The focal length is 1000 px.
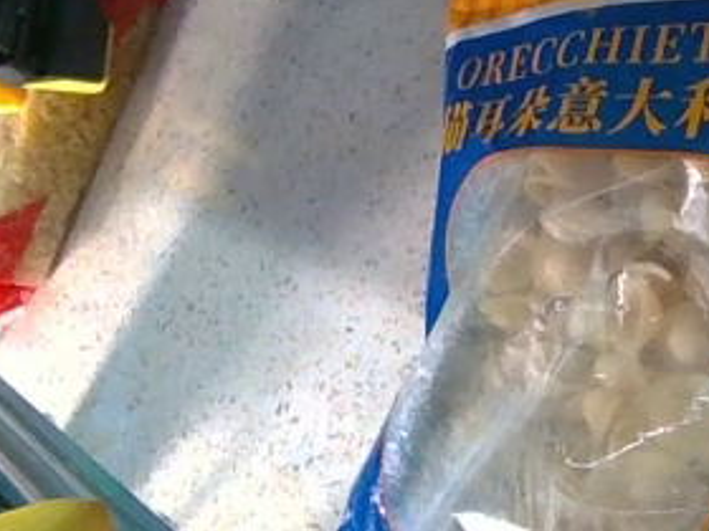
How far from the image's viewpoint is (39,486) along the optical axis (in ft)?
1.787

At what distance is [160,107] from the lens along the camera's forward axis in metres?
0.544

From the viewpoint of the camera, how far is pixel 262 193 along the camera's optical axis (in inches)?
18.04

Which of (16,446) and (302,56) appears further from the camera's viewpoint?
(16,446)

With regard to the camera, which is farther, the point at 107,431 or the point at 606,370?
the point at 107,431

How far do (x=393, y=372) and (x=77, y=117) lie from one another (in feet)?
0.908

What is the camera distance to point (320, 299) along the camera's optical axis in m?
0.412

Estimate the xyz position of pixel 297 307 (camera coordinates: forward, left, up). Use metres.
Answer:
(0.422, 0.022, -0.017)

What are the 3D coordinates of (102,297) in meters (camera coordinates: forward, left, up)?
(0.540, 0.128, -0.015)

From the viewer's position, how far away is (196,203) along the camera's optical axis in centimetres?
49.6

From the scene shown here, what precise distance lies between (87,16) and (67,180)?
10.1cm

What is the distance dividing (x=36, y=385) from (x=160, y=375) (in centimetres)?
11.7

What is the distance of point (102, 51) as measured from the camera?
1.683ft

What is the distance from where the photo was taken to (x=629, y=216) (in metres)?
0.253

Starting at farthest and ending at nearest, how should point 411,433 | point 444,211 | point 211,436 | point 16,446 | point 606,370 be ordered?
point 16,446, point 211,436, point 444,211, point 411,433, point 606,370

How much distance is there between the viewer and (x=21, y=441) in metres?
0.571

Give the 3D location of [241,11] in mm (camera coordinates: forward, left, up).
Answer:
(508, 57, 130)

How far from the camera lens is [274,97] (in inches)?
18.49

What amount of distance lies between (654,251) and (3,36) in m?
0.322

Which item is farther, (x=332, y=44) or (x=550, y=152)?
(x=332, y=44)

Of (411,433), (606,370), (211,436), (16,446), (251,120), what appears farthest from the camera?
(16,446)

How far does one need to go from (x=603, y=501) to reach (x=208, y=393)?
245mm

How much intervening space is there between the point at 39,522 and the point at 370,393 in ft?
0.960
